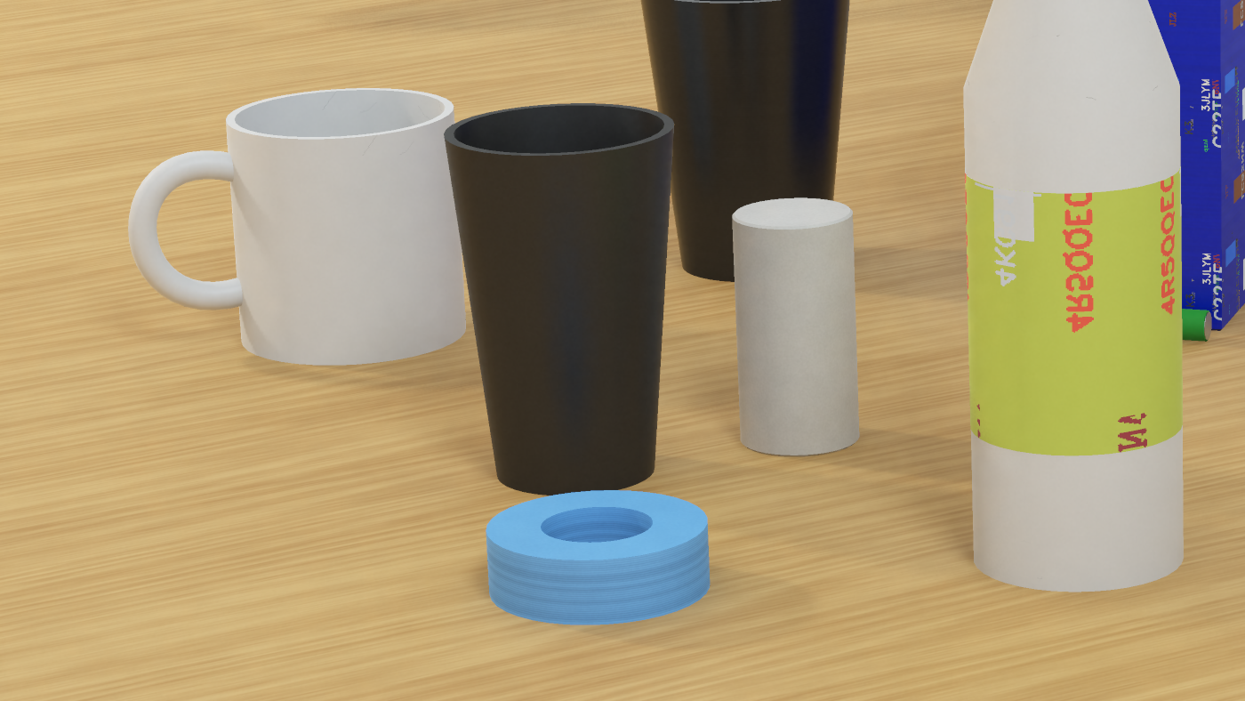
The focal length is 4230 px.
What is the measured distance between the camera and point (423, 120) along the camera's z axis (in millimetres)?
1482

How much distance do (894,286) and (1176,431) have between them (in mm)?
328

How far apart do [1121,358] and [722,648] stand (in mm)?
137

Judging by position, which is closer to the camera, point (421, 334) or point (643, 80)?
point (421, 334)

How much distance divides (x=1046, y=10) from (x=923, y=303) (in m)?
0.342

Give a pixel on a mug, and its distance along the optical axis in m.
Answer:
(326,227), 1.428 m

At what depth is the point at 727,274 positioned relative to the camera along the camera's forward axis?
4.997 ft

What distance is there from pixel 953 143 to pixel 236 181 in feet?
1.249

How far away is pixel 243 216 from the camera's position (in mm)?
1446

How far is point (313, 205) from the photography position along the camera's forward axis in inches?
56.16

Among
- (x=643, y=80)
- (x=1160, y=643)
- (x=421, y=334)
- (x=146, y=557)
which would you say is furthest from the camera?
(x=643, y=80)

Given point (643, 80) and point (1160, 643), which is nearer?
point (1160, 643)

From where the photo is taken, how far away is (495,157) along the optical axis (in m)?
1.256

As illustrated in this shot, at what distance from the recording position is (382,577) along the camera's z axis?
1223 mm

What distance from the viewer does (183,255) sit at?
1.595 m

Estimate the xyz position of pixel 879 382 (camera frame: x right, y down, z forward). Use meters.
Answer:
(0.085, 0.010, 1.393)

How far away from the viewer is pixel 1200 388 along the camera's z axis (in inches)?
53.95

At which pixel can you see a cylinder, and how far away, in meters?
(796, 326), 1.306 meters

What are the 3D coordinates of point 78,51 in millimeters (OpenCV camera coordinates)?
(-254, -140, 1975)
